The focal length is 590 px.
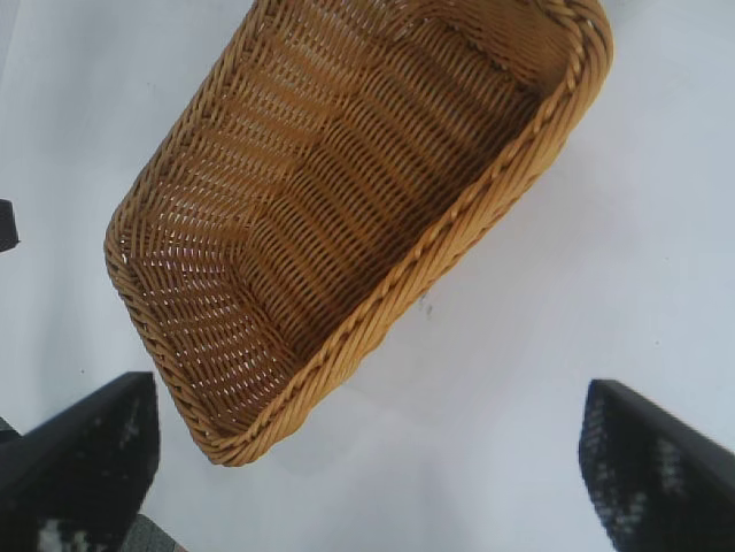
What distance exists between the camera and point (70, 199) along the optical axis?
21.04 inches

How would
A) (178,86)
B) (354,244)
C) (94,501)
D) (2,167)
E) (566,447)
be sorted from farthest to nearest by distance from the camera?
(2,167) → (178,86) → (354,244) → (566,447) → (94,501)

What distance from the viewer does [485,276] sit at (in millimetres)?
323

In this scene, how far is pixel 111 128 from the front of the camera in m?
0.515

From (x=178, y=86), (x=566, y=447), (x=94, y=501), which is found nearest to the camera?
(x=94, y=501)

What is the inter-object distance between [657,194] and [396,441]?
19.0cm

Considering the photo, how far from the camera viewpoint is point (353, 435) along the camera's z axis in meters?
0.354

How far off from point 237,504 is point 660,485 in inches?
14.39

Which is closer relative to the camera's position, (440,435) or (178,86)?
(440,435)

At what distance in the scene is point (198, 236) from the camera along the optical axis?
0.382 meters

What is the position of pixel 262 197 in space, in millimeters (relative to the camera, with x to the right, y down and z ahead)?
(-72, -43, 391)

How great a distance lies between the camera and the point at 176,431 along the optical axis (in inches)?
17.27

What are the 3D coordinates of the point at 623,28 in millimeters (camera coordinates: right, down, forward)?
(128, -118, 302)

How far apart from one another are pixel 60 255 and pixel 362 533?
0.367m

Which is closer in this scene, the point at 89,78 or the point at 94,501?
the point at 94,501

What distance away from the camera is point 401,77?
1.174 feet

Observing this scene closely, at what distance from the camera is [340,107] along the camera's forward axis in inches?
14.75

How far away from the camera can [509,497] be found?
11.91 inches

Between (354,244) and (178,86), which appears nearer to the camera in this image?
(354,244)

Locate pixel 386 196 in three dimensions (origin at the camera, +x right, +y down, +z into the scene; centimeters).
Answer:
(0.9, -3.9, 35.3)

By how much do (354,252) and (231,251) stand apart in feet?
0.320

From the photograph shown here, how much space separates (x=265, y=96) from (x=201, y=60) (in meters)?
0.152

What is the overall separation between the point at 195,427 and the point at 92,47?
1.332ft
